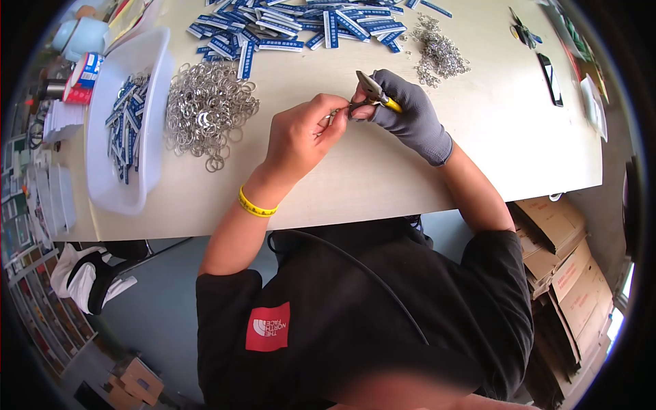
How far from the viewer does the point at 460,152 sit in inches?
9.17

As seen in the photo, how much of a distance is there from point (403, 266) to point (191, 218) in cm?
36.5

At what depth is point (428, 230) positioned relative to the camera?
3.725 feet

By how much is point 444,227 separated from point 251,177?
1246 mm

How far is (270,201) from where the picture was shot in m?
0.26

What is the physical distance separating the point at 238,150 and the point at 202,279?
21.5 cm

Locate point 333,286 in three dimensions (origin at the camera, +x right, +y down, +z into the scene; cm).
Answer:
(1.8, 9.4, 24.5)

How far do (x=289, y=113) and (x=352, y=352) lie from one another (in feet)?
0.85

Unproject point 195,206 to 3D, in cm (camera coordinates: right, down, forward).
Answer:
(-22.4, -0.7, 33.4)

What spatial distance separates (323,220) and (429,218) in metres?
1.06

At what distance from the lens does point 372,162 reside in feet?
0.99

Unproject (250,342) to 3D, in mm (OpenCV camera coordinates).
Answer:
(-78, 152, 197)

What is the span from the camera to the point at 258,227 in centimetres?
29.9

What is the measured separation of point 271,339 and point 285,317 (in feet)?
0.11

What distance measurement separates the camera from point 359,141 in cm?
29.0

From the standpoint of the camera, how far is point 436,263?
0.24m

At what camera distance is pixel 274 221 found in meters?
0.33

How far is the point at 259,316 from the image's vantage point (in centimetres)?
23.0
